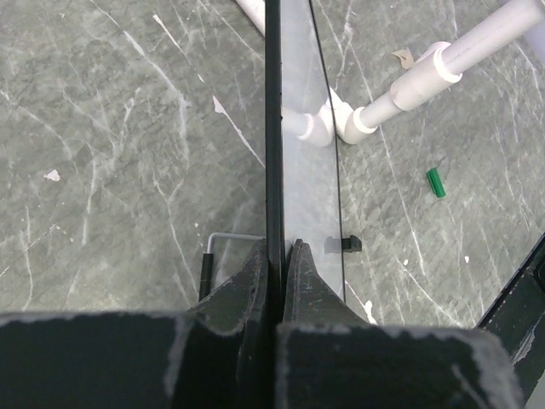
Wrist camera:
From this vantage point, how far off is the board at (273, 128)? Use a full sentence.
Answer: Measured from the camera, the board at (273, 128) is 5.3 inches away.
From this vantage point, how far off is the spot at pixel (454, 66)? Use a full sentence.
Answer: Measured from the camera, the spot at pixel (454, 66) is 12.0 inches away.
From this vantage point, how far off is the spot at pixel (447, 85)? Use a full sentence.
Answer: Measured from the camera, the spot at pixel (447, 85) is 12.7 inches away.
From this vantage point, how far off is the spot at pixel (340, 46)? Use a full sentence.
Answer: Measured from the camera, the spot at pixel (340, 46) is 19.7 inches away.
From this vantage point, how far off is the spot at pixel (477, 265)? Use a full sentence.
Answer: Measured from the camera, the spot at pixel (477, 265) is 19.5 inches away.
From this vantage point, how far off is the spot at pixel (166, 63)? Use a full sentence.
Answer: Measured from the camera, the spot at pixel (166, 63) is 16.2 inches away.
